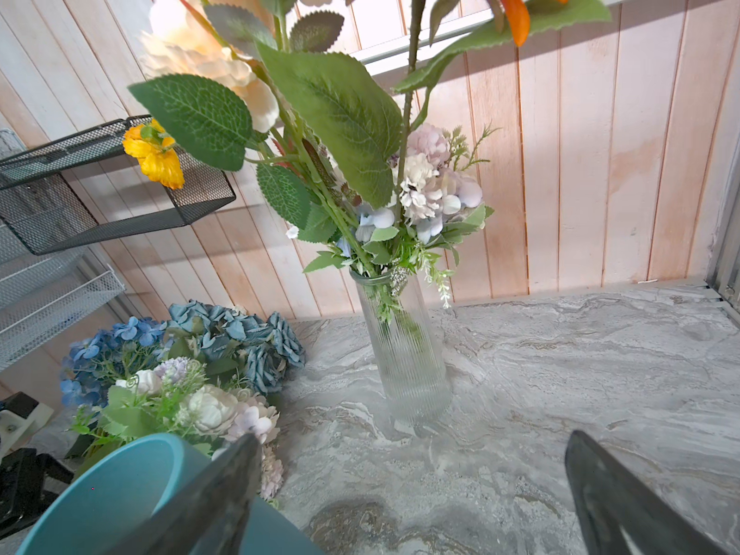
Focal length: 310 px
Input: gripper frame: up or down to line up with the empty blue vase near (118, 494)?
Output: Down.
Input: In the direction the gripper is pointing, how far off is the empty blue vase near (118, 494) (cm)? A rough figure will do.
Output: 4 centimeters.
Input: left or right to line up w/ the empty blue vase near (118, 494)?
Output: Left.
